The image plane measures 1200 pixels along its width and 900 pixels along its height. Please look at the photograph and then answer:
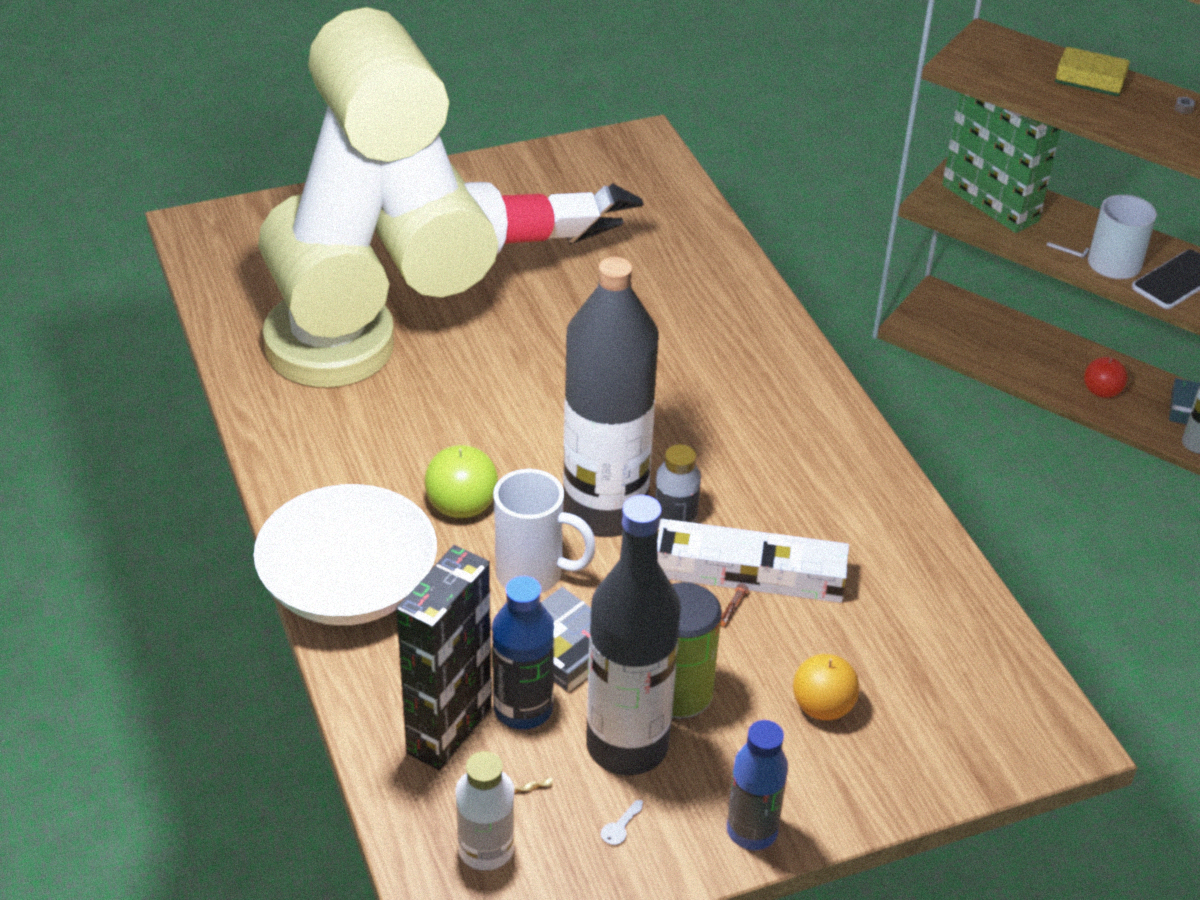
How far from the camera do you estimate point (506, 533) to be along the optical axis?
1773mm

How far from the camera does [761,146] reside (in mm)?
3698

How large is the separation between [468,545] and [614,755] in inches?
12.44

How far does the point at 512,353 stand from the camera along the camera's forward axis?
6.854 feet

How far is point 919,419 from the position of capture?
3117 mm

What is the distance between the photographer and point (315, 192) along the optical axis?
1.926 meters

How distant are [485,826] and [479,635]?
0.562 feet

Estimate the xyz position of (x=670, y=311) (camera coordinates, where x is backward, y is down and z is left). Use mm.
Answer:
(-2152, -161, -82)

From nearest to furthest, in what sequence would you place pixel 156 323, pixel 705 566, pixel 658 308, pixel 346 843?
pixel 705 566 → pixel 658 308 → pixel 346 843 → pixel 156 323

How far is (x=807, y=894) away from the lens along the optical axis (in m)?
2.430

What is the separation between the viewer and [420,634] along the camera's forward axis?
5.073ft

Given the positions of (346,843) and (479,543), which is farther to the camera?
(346,843)

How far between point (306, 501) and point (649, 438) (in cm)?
34.6

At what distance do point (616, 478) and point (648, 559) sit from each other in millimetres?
324

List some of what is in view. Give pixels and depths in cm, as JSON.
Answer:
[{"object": "mug", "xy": [534, 529], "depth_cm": 176.0}]

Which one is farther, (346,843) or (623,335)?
(346,843)

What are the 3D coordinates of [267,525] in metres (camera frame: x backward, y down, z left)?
(-1.806, 0.074, 0.324)

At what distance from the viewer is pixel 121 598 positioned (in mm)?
2772
